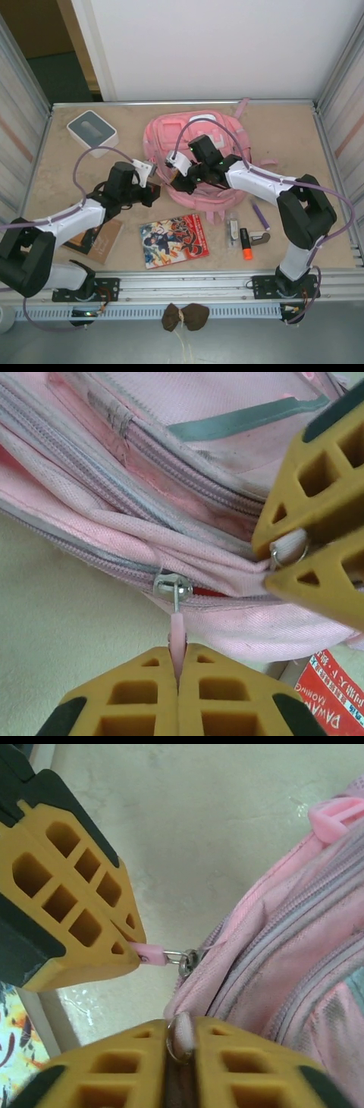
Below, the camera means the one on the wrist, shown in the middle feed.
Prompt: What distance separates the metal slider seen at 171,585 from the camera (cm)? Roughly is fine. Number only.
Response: 10

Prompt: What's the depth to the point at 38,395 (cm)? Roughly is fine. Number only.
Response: 11

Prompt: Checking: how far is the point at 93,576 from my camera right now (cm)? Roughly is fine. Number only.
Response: 18

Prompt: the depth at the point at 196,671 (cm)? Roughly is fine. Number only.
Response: 7

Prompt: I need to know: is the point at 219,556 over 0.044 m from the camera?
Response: yes

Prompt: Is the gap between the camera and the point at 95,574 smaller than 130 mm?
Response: no

